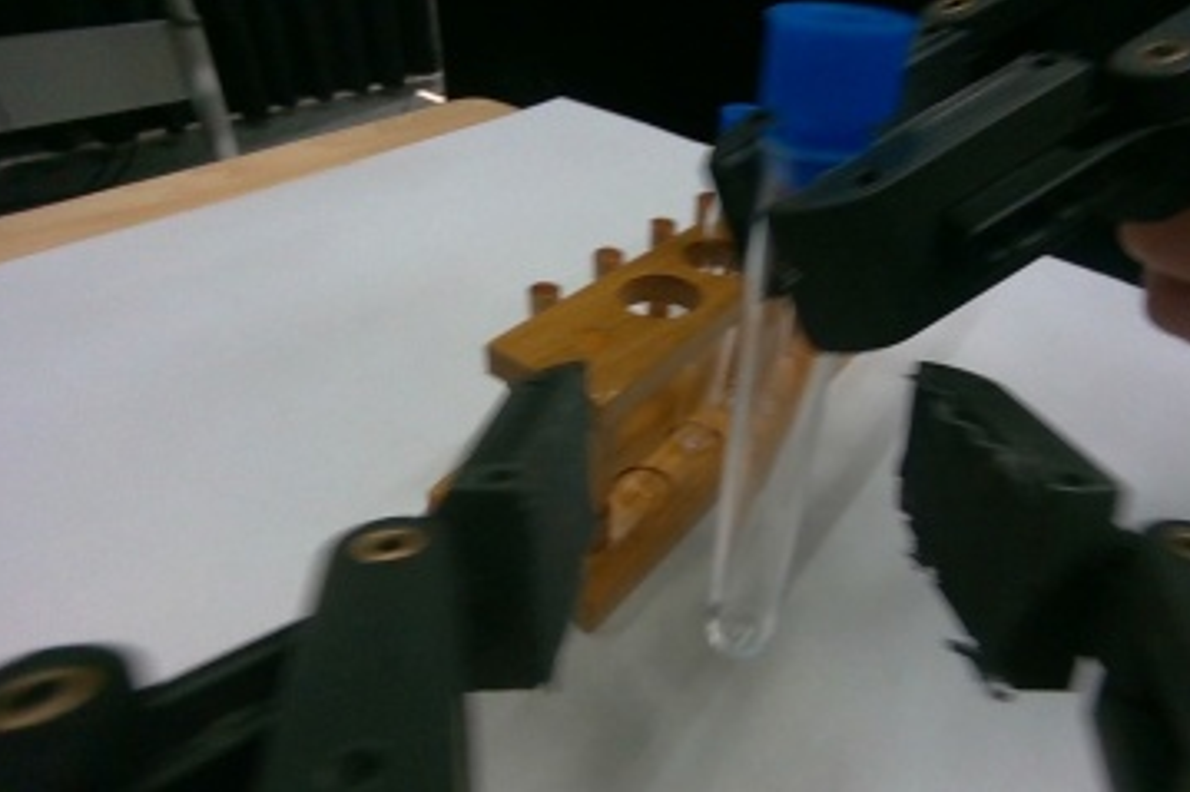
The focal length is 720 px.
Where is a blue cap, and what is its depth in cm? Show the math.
Pixel: (836, 41)
Edges: (764, 79), (899, 91)
Apparent size = sqrt((899 - 764)**2 + (91 - 79)**2) = 136 px
Actual size ~ 1.5 cm
Depth = focal length * actual size / apparent size = 720 * 1.5 / 136 = 7.9 cm
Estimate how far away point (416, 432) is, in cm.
26.4
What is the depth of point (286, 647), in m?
0.066
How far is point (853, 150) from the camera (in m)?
0.086
